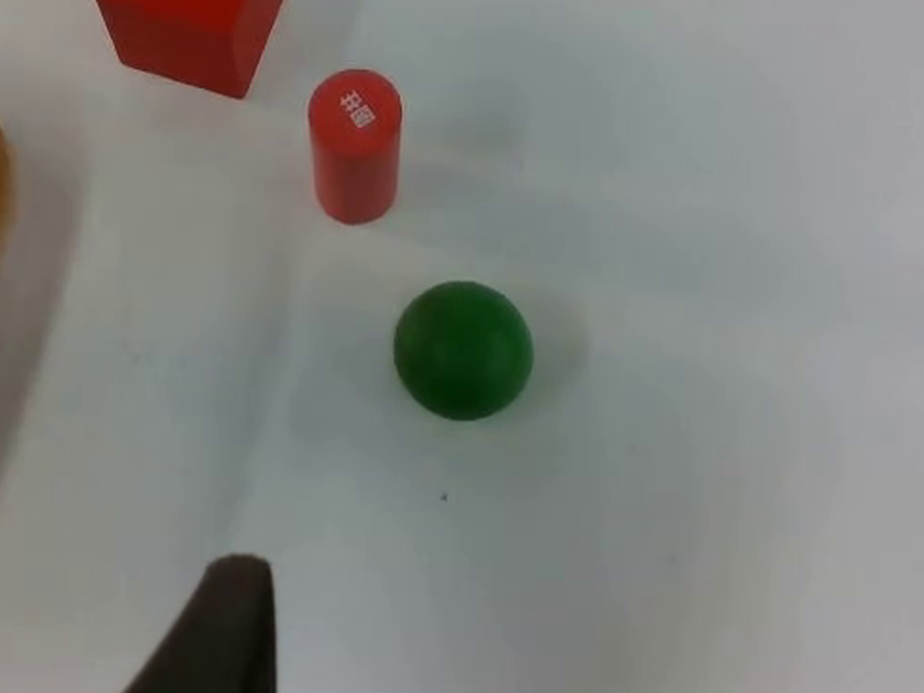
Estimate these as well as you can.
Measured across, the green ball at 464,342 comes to 4.3 cm.
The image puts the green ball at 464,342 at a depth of 34.9 cm.
